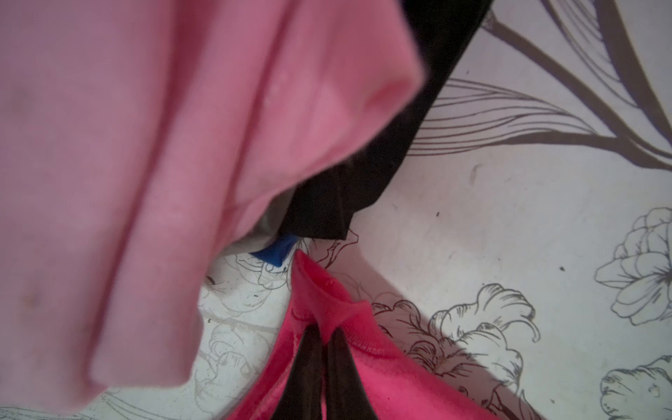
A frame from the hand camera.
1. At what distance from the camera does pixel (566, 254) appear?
11.0 cm
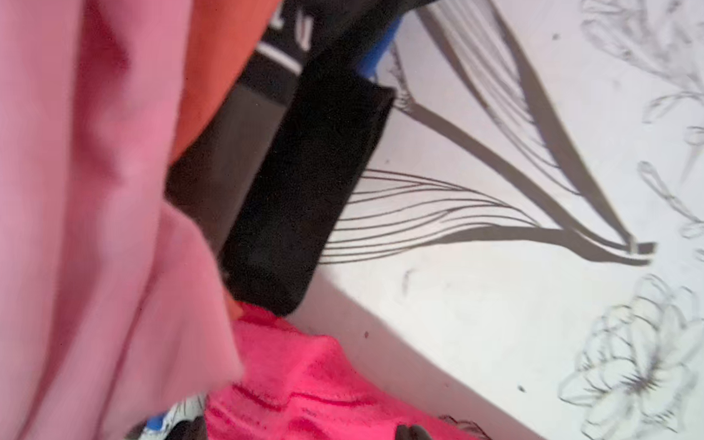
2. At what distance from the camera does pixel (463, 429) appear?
16.4 cm
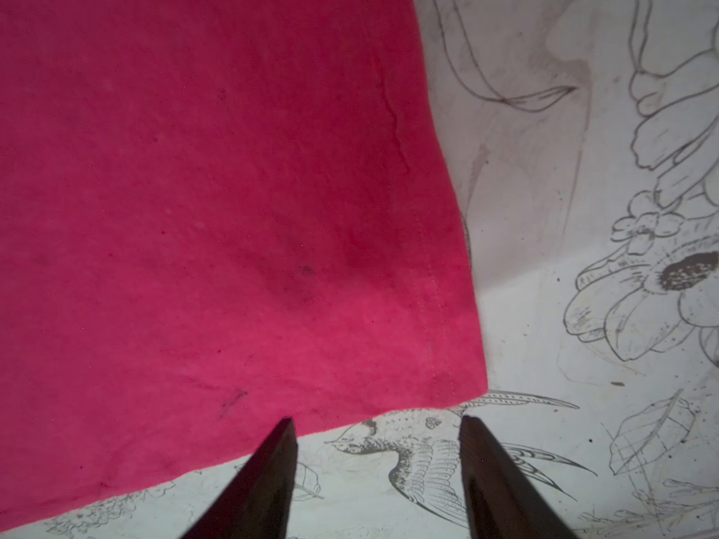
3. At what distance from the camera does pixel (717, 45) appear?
8.4 cm
